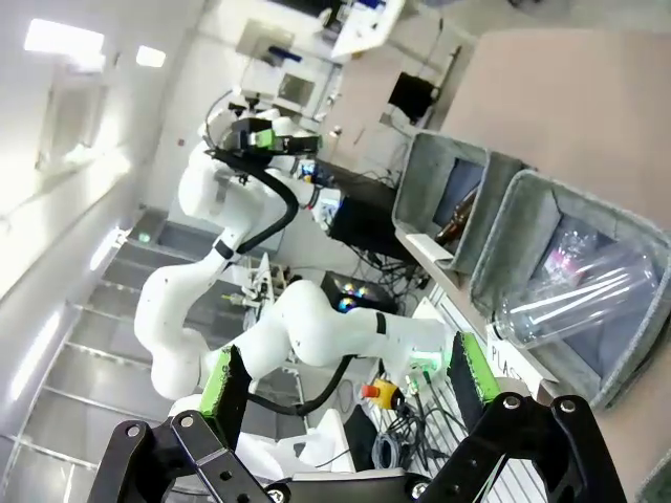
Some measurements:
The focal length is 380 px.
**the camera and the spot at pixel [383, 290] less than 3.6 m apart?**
yes

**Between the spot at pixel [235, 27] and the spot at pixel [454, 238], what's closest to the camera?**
the spot at pixel [454, 238]

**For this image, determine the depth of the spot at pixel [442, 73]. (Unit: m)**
2.75 m

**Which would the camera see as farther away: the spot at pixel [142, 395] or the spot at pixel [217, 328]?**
the spot at pixel [217, 328]

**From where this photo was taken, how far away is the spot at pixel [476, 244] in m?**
0.60 m

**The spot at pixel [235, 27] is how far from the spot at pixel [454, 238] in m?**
4.88 m

